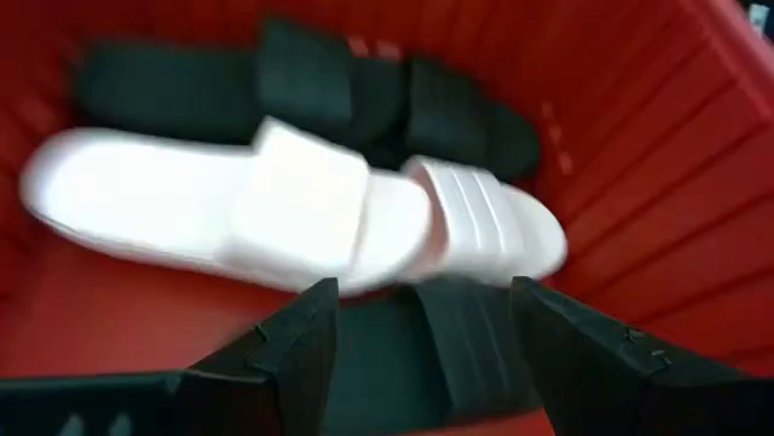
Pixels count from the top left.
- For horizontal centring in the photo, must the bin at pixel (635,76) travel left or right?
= left
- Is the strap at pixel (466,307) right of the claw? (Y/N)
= Y.
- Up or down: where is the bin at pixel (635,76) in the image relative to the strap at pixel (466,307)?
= up
